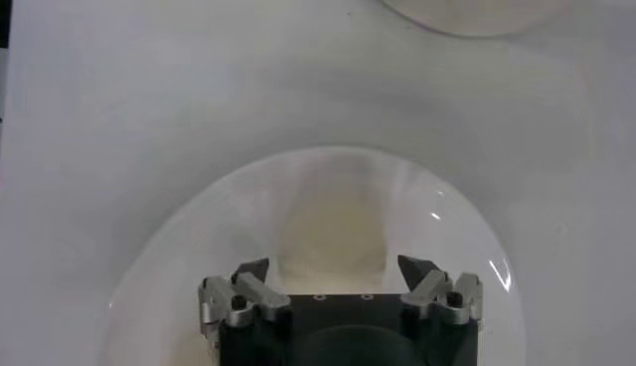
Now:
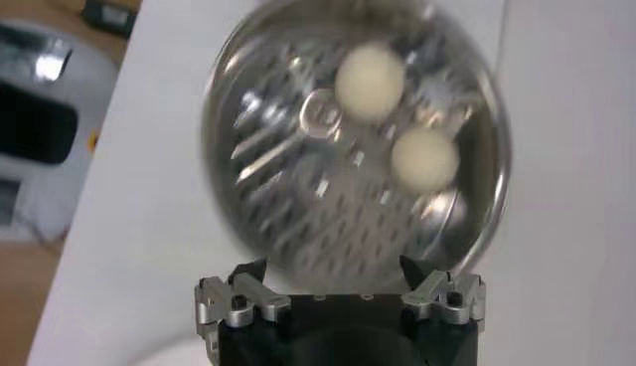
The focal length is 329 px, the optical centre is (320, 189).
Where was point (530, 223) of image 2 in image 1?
out of view
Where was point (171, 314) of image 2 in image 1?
[239, 130]
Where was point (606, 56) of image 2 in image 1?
out of view
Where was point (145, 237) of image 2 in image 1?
out of view
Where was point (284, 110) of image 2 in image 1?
out of view
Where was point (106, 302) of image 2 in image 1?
[118, 112]
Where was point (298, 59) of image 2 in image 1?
out of view
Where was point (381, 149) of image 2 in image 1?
out of view
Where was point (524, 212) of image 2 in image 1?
out of view
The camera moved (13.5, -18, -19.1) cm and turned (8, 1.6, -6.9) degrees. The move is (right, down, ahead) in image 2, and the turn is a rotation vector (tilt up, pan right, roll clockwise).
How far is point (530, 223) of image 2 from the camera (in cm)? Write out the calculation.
Same point in image 1: out of view, so can't triangulate
Depth by eye: about 58.1 cm
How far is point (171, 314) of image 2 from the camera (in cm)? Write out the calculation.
Same point in image 1: (239, 130)
Lens distortion: small
Without the rotation = (239, 130) rotated by (-8, -1.6, 6.9) degrees = (236, 166)
Shift in y = 166 - 314 = -148 px
Pixels from centre = 166 - 189 = -23 px
Depth = (focal length * move down - pixels from centre * move ahead) / shift = (329 * (-18) - (-23) * (-19.1)) / (-148) = (-5922 - 439.3) / (-148) = -6361.3 / (-148) = 43.0 cm
